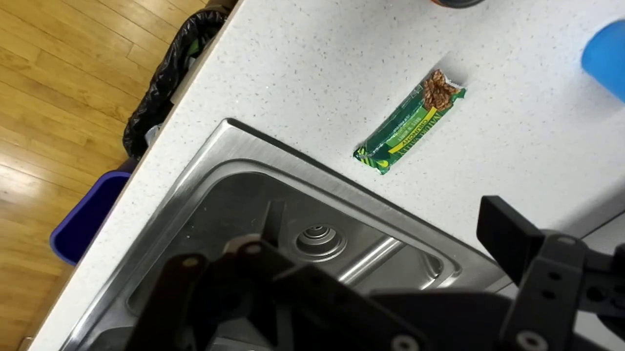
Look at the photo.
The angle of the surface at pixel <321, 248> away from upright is 59 deg.
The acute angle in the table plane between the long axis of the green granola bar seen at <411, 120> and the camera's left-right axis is 50 deg.
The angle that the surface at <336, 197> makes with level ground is 11 deg.
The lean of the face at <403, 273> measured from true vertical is 28 deg.
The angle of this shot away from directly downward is 40 deg.
